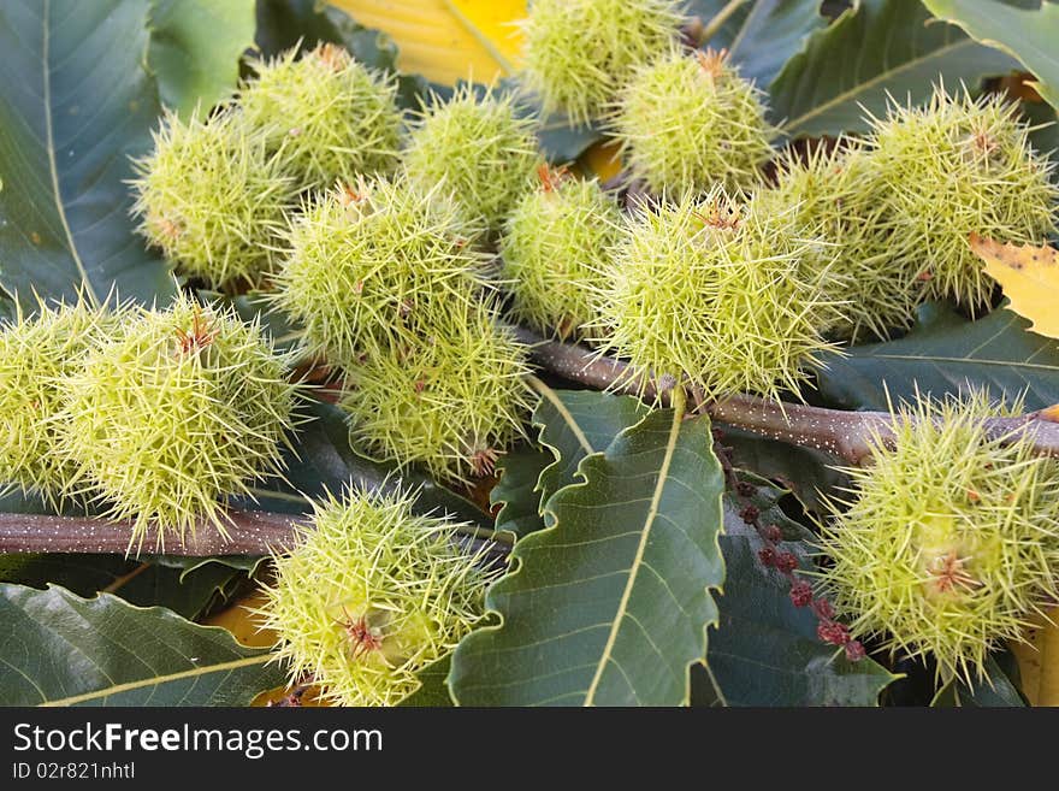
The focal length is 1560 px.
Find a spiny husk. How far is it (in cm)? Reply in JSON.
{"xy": [178, 417], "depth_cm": 35.6}
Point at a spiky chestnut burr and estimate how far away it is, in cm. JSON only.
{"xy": [716, 299], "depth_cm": 35.4}
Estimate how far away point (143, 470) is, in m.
0.360
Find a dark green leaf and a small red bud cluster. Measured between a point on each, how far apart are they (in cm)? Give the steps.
Dark green leaf: at (608, 580), depth ~ 35.4 cm
Small red bud cluster: at (786, 561), depth ~ 36.7 cm
Gap across the image ~ 4.3 cm
Depth gap = 36.7 - 35.4 = 1.3 cm
Straight-line distance = sqrt(gap across the image**2 + depth gap**2) = sqrt(4.3**2 + 1.3**2) = 4.5 cm
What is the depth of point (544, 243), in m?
0.410
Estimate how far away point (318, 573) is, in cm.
35.3
